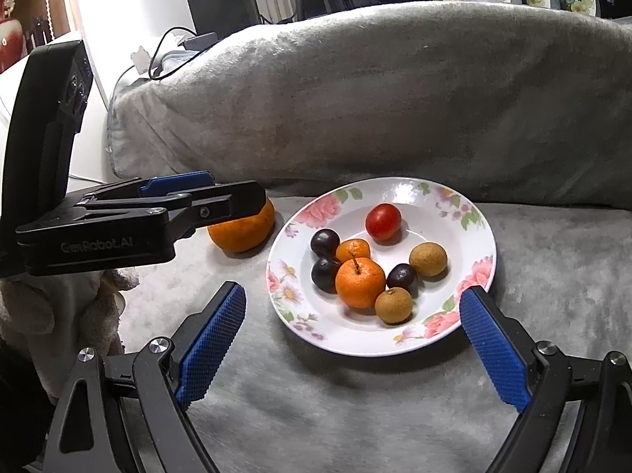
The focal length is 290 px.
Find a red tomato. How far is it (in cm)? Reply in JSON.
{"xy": [383, 221], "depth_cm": 24.3}
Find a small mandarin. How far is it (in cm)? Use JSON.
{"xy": [360, 281], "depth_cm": 19.2}
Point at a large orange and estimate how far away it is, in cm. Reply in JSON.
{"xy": [243, 233], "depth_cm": 26.3}
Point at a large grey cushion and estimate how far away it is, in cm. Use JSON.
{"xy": [419, 99], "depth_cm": 23.1}
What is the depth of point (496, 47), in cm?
18.1
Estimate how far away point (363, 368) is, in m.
0.170
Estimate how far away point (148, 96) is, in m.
0.335
